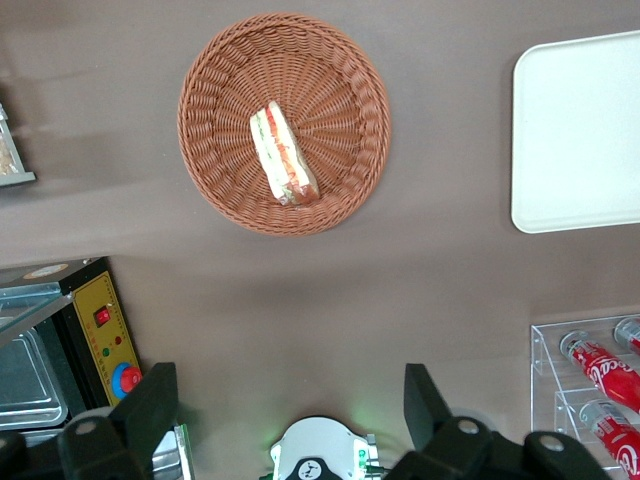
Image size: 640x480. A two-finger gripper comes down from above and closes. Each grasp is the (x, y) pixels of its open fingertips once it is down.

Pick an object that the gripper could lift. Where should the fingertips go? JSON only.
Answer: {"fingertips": [[257, 168], [307, 146]]}

